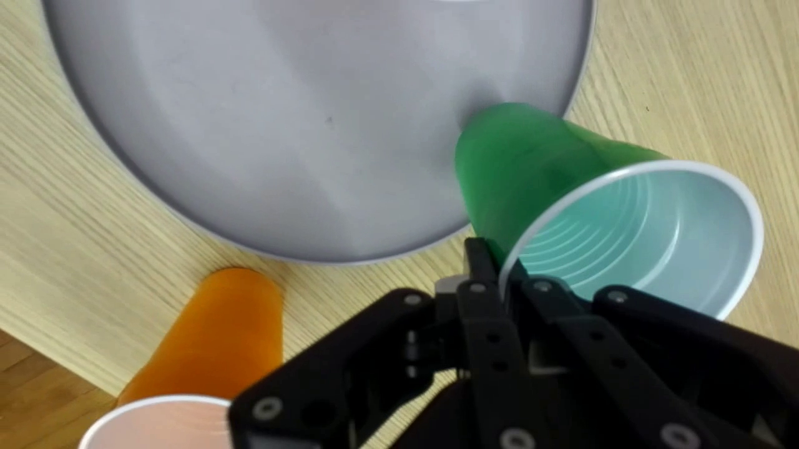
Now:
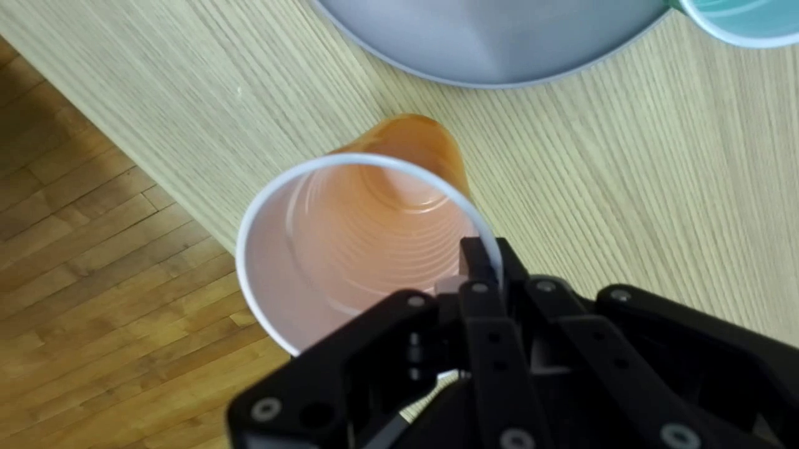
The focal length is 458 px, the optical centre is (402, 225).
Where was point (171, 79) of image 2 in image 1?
[35, 262]
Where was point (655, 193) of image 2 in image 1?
hidden
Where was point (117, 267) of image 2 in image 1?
hidden
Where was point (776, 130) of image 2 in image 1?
hidden
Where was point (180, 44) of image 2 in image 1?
[38, 233]
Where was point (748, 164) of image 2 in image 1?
hidden
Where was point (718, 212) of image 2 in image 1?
hidden
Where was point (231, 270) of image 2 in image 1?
hidden
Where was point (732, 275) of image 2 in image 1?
hidden
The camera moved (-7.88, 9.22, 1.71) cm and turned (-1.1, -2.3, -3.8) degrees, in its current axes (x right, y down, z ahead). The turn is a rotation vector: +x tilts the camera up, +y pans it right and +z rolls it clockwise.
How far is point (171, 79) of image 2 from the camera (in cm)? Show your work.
Same point in image 1: (35, 262)
Lens distortion: small
Without the rotation = (35, 262) rotated by (1.1, 2.3, 3.8) degrees = (63, 229)
Shift in y = 229 - 79 = 150 px
Pixels from centre = 229 - 225 = 4 px
Depth = (focal length * move down - pixels from centre * move ahead) / shift = (458 * 9.22 - 4 * 1.71) / 150 = (4222.76 - 6.84) / 150 = 4215.92 / 150 = 28.1 cm
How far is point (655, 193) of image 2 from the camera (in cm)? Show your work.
Same point in image 1: hidden, so can't triangulate
Depth ~ 33.1 cm
